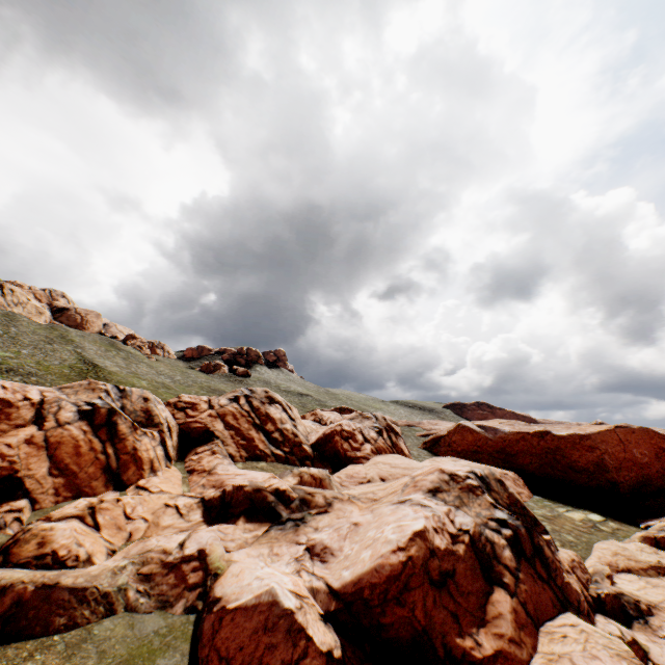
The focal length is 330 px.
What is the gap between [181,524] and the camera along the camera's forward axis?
64.5ft

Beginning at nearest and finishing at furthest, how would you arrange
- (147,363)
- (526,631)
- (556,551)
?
(526,631)
(556,551)
(147,363)

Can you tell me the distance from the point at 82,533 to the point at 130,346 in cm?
6803

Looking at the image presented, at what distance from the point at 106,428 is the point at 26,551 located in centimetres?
955

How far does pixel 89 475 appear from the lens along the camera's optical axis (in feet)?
70.4

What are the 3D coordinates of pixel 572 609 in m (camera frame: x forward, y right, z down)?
(15.75, 11.34, 13.12)

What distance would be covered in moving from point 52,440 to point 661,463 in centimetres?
6620

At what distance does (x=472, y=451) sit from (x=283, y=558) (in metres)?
40.8

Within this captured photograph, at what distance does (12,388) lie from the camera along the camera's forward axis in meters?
21.4

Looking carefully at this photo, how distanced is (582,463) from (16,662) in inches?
2173

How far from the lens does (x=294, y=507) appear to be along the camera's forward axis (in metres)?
21.2

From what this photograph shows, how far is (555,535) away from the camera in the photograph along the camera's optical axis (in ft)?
94.1

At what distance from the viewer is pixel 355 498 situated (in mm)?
22250

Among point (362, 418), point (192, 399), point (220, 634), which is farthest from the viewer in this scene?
point (362, 418)

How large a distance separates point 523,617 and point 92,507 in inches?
833

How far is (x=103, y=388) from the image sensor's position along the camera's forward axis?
26281 mm

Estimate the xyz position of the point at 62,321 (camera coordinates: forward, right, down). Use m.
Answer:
(72.44, -58.74, -2.38)

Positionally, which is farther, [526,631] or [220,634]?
[526,631]

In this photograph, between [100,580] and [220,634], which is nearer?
[220,634]

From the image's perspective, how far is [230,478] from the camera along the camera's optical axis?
2467 cm

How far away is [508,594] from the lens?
45.4 ft

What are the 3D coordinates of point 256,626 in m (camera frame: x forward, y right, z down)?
(11.85, -2.72, 10.46)
